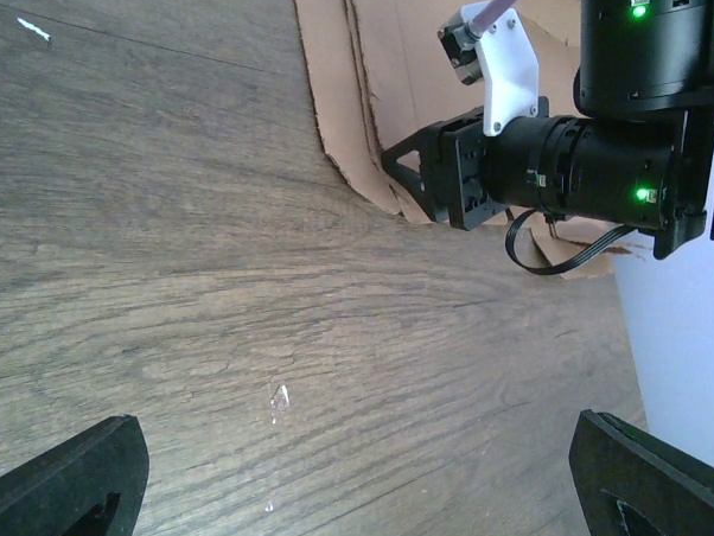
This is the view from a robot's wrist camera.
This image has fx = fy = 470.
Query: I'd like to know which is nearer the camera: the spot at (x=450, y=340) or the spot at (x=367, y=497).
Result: The spot at (x=367, y=497).
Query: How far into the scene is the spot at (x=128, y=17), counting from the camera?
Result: About 26 centimeters.
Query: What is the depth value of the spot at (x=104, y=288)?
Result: About 23 centimeters.
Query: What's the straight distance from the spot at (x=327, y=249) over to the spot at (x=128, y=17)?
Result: About 18 centimeters.
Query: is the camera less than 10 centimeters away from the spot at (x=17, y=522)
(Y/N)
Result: Y.
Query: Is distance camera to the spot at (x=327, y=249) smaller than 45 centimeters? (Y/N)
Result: Y.
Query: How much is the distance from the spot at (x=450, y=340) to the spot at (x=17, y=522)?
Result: About 36 centimeters.
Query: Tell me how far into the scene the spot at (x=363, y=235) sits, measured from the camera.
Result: About 36 centimeters.
